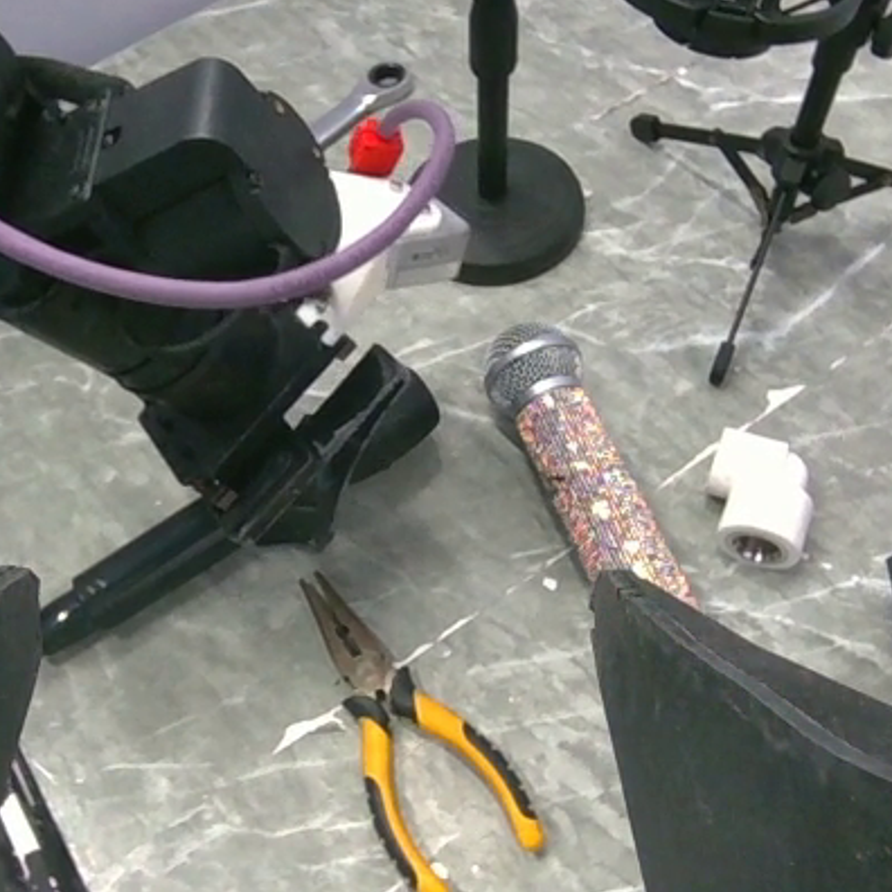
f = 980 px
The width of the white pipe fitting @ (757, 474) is 4.9 cm.
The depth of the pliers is 44.8 cm.
